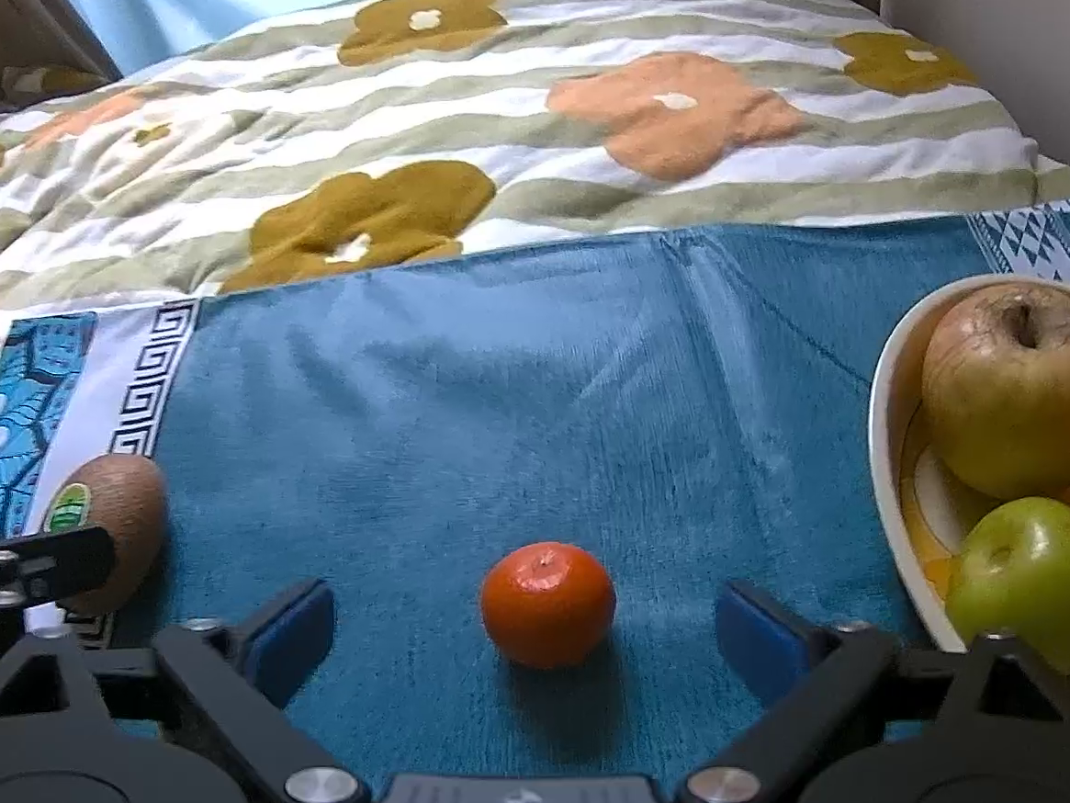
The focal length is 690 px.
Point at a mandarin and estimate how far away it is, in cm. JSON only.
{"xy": [548, 603], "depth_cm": 17.8}
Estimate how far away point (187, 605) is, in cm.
21.6
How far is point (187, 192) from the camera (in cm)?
74.7
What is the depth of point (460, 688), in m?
0.193
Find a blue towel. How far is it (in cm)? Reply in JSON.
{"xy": [512, 412], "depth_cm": 25.1}
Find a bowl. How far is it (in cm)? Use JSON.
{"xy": [893, 449], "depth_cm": 19.4}
